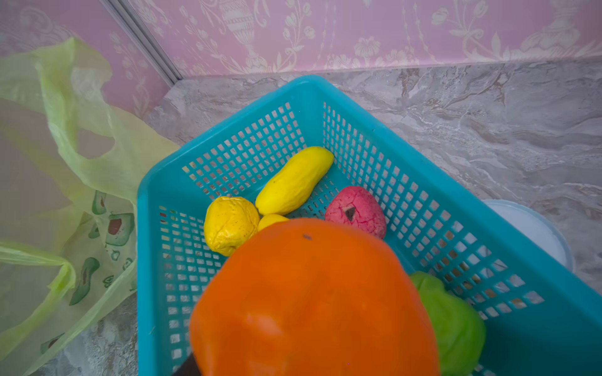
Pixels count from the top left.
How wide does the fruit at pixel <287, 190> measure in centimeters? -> 4.9 cm
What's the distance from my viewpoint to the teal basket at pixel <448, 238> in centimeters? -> 17.6 cm
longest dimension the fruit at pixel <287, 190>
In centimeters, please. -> 12.0 cm
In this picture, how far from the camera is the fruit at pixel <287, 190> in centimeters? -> 26.7 cm
